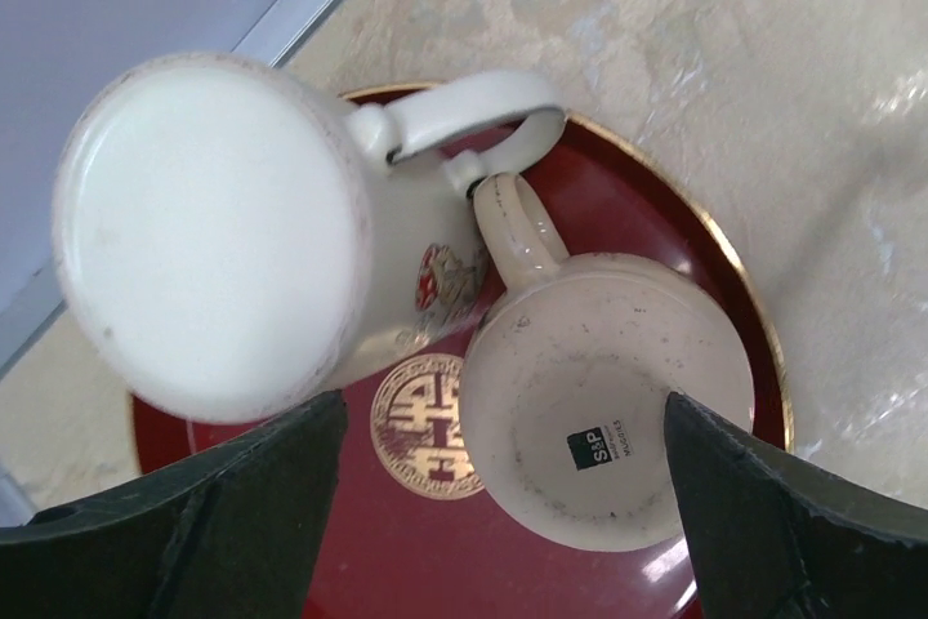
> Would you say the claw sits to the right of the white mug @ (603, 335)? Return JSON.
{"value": false}
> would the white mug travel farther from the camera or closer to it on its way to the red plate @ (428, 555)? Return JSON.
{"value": "farther"}
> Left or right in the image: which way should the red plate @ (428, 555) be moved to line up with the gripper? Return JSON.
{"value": "right"}
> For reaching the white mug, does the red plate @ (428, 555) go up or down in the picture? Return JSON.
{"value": "up"}
